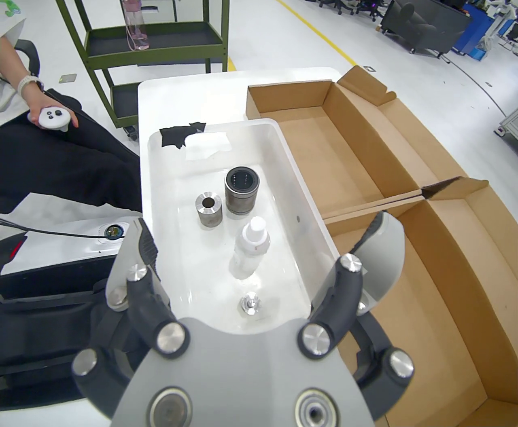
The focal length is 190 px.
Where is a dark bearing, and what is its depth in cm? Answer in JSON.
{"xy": [240, 191], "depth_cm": 27.1}
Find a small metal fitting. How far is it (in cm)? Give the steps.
Pixel: (249, 304)
Endpoints: (243, 310), (257, 296)
Size in the image = √((257 - 243)² + (310 - 296)²) = 20 px
Actual size ≈ 2.7 cm
Distance from the camera = focal length · actual size / size in the image = 190 · 2.7 / 20 = 25.6 cm
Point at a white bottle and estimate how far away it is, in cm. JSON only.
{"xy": [251, 246], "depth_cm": 19.5}
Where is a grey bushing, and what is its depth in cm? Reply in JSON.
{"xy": [208, 208], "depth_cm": 29.3}
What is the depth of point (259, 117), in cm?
37.1
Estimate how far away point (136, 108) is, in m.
1.092
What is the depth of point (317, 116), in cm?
47.1
